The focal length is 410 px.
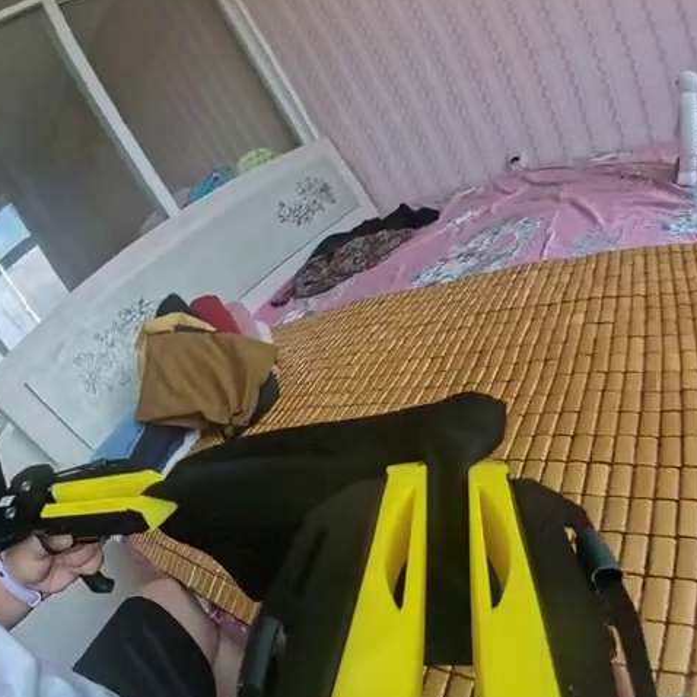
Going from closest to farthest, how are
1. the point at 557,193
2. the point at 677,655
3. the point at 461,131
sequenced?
1. the point at 677,655
2. the point at 557,193
3. the point at 461,131

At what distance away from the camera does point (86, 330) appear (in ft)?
4.171

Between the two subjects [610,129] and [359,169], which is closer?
[610,129]

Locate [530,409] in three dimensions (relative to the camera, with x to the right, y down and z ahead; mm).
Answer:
(224, 69, 471)

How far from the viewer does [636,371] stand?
0.424m

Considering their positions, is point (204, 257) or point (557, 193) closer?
point (557, 193)

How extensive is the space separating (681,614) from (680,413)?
227mm

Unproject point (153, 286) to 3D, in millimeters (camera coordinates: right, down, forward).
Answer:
(-704, -250, 1455)

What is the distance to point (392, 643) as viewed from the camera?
0.187 ft

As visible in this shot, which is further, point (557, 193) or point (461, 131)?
point (461, 131)

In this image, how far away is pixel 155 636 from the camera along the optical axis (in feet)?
1.472

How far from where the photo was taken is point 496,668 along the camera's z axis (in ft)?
0.159

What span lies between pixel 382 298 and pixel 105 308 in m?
0.948

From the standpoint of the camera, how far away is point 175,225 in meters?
1.561

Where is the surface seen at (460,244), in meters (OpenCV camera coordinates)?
(0.311, -0.315, 1.180)

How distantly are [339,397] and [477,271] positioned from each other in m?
0.451

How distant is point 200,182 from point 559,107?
61.81 inches

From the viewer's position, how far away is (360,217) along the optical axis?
2.166 m

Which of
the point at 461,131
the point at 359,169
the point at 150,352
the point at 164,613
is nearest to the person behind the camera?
the point at 164,613

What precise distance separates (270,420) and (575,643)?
830 millimetres

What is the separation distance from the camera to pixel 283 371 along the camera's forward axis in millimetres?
1031

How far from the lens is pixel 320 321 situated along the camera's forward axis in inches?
47.60

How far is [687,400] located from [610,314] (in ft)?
0.748
